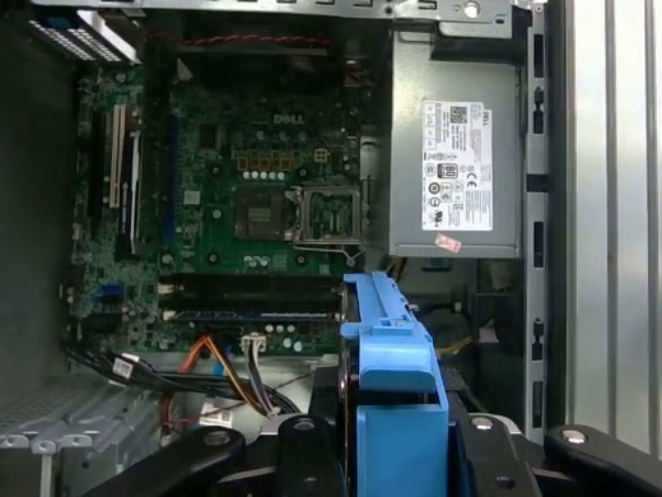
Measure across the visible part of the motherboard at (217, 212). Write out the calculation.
Actual size ≈ 24.5 cm
Endpoints: (75, 203), (363, 223)
Size in the image = √((363 - 75)² + (223 - 203)²) = 289 px
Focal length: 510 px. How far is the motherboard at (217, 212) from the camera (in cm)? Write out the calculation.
Depth = focal length × actual size / size in the image = 510 × 24.5 / 289 = 43.2 cm
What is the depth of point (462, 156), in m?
0.30
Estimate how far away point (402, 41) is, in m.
0.31
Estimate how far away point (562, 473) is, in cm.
10.7
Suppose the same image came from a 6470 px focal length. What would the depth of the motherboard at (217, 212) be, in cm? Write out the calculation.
Depth = focal length × actual size / size in the image = 6470 × 24.5 / 289 = 548.5 cm
